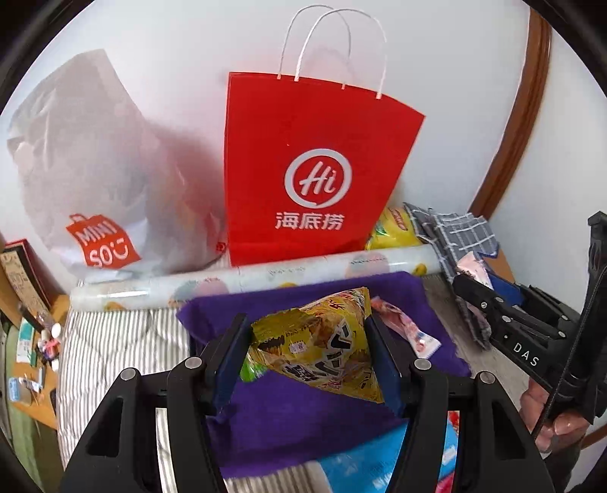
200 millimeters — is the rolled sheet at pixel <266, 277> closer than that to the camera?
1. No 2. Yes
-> 1
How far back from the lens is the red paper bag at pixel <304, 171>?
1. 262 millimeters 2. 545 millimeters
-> 1
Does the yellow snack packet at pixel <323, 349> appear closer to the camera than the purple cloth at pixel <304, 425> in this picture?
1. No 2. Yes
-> 2
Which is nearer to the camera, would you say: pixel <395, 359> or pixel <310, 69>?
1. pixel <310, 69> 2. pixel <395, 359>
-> 2
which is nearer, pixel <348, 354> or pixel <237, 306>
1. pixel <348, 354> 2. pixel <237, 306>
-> 1
